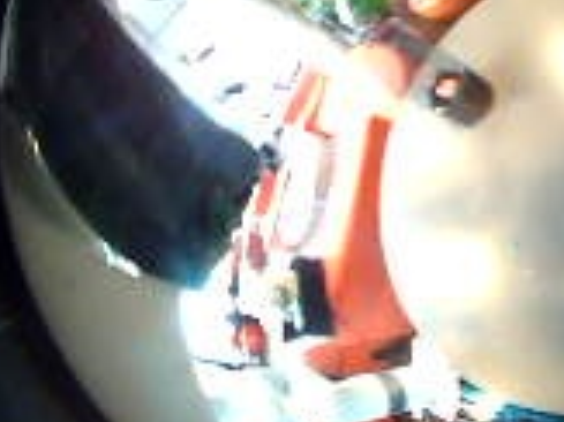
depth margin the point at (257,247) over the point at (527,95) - 4.55 m
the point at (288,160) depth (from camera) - 4.82 m
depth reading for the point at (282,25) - 2.51 m
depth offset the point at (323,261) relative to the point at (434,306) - 0.86 m
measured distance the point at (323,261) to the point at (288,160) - 3.65 m
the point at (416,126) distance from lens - 0.58 m
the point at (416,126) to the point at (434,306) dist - 0.43 m
